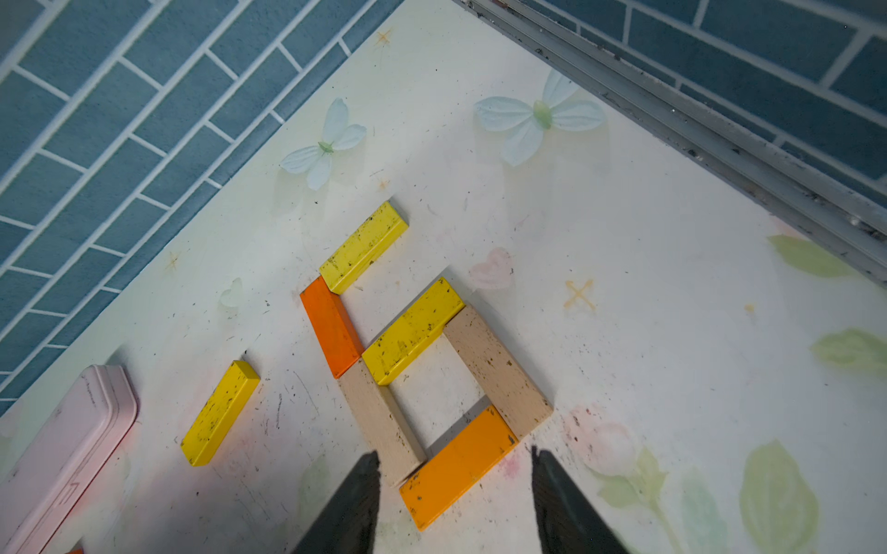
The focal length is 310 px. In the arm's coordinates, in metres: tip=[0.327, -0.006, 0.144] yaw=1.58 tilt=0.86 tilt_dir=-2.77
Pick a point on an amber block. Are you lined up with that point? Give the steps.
Amber block: at (458, 472)
Going straight down, the gripper lands at: (519, 431)
Gap right in the image ≈ -0.043 m
Gap up in the image ≈ -0.026 m
Image right, in the arm's axes = (cos(yaw), sin(yaw)) = (cos(1.58), sin(1.58)) = (-0.009, 1.000)
Image up, in the arm's axes = (-sin(yaw), cos(yaw)) = (-1.000, -0.009)
Move = gap right × image right + gap up × image up = -0.043 × (-0.009, 1.000) + (-0.026) × (-1.000, -0.009) = (0.026, -0.043) m
Goal = tip + move = (0.327, -0.006) + (0.026, -0.043) = (0.353, -0.049) m
Length of the move = √(0.026² + (-0.043)²) = 0.050 m
Lined up (within 0.02 m)? 0.050 ≥ 0.02, so no
